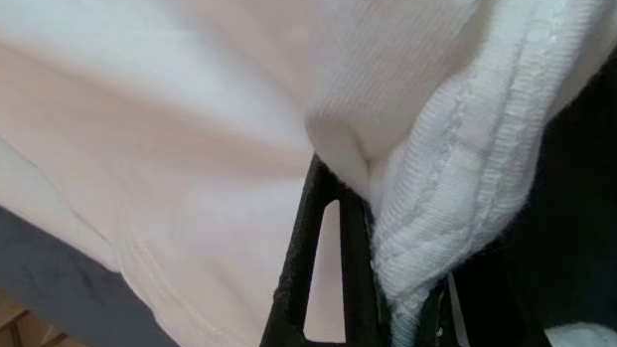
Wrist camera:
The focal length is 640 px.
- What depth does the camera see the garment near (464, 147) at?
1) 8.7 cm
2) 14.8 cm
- 1
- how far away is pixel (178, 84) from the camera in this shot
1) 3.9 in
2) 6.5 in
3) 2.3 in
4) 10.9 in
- 2
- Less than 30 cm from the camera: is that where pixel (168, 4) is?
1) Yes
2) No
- 1
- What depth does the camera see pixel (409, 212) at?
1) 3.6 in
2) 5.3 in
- 1
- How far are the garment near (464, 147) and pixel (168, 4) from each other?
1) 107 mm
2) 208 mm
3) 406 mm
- 1
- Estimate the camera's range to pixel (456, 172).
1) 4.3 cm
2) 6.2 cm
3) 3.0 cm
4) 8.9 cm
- 4
